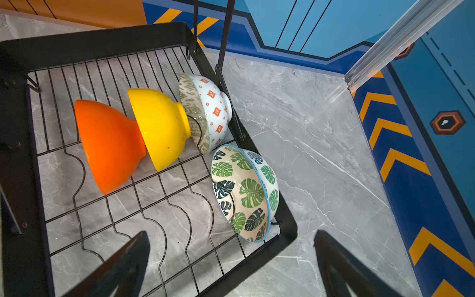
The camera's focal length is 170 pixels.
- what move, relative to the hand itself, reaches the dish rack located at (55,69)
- 33.2 cm to the left, 6.7 cm up, 26.9 cm forward
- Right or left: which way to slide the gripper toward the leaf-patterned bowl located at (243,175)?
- Right
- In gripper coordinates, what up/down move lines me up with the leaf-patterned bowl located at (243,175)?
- 7.5 cm down
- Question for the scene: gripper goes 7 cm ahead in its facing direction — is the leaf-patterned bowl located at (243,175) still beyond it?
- Yes
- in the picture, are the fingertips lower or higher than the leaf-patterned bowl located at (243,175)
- Lower
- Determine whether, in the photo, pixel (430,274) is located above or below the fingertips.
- Below
